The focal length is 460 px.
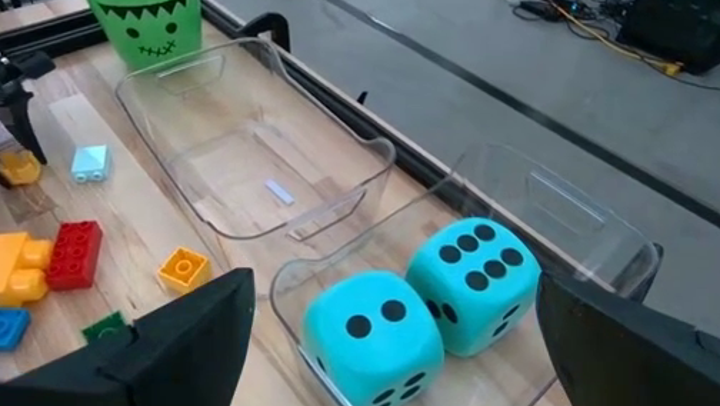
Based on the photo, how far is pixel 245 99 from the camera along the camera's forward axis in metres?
0.61

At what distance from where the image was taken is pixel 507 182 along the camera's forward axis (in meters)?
0.43

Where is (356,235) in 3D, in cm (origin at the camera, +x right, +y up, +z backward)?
(-0.4, -3.3, -47.1)

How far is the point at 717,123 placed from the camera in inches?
87.33

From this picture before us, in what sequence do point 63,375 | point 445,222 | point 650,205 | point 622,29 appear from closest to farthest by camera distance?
point 63,375 → point 445,222 → point 650,205 → point 622,29

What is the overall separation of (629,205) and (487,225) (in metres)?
1.73

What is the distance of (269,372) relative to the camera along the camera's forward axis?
374 mm

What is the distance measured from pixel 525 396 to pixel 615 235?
6.21 inches

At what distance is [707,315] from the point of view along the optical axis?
149.3cm

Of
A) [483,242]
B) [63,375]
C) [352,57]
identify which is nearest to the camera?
[63,375]

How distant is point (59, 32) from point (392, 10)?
2.47 metres

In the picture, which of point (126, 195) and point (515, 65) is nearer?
point (126, 195)

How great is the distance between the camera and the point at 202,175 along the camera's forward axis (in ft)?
1.70

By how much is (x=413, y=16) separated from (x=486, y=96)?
0.86m

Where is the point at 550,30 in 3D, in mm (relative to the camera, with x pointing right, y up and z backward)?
(1141, 1031, -2788)

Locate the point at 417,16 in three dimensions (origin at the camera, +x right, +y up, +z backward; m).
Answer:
(0.351, 1.136, -2.838)

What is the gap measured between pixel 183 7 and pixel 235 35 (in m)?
0.13

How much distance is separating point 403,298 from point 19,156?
17.55 inches

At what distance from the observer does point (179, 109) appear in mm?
594

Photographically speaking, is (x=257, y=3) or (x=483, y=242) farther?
(x=257, y=3)

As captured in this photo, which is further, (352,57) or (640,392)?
(352,57)

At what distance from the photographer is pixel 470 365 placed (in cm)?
38.7

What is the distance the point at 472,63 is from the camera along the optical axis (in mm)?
2509
